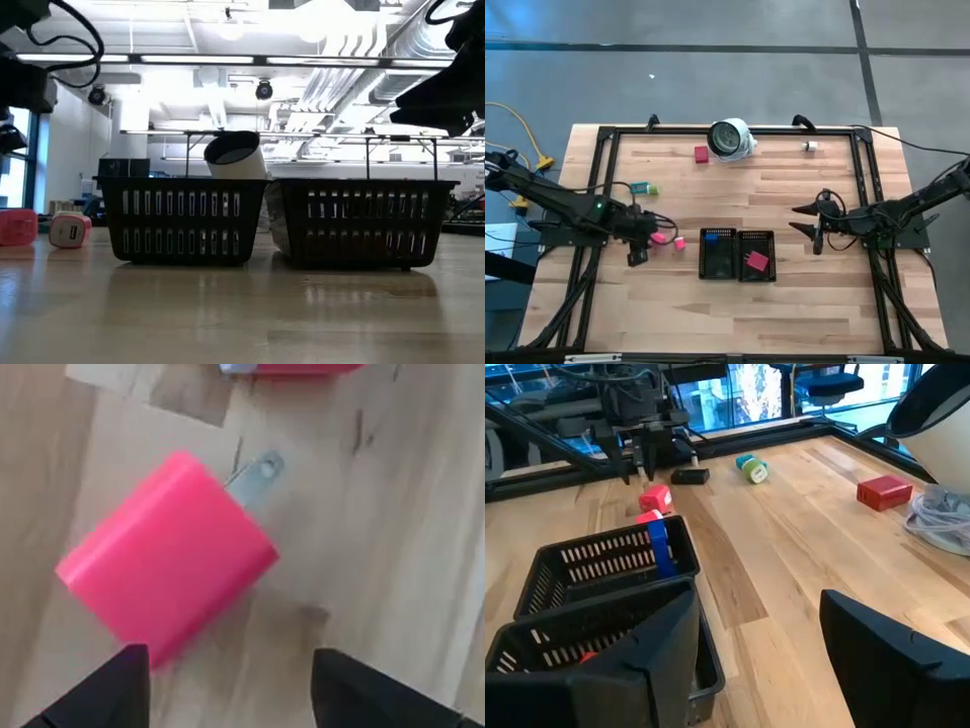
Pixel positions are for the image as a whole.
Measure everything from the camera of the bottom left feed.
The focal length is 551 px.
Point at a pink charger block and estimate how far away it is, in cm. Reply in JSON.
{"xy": [168, 555], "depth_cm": 12.3}
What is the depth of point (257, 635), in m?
0.16
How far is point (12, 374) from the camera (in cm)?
15.0
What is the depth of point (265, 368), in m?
0.14
